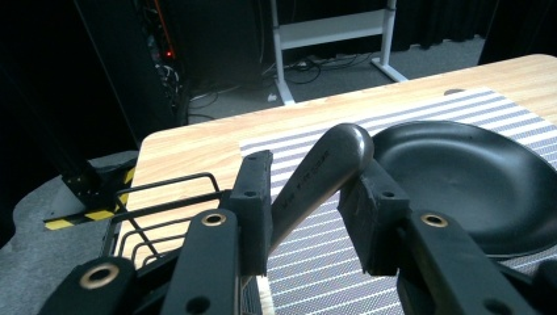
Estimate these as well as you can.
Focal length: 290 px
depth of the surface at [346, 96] 20.7 inches
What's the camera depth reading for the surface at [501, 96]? 18.8 inches
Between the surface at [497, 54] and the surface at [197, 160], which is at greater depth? the surface at [497, 54]
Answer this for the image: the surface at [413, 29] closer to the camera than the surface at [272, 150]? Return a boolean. false
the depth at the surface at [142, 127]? 57.1 inches
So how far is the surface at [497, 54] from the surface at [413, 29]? 37.4 inches
